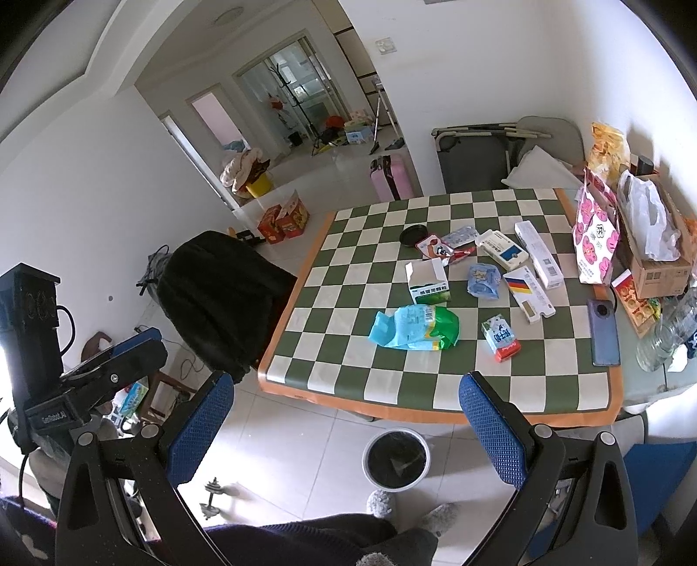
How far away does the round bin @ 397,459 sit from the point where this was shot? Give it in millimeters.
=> ~988 mm
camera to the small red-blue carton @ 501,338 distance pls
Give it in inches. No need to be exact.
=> ~18 in
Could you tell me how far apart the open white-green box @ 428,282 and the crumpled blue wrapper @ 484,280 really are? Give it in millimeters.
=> ~139 mm
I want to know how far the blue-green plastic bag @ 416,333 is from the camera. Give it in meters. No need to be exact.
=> ~0.55 m
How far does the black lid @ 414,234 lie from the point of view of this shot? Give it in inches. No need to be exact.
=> ~30 in
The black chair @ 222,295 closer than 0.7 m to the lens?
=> no
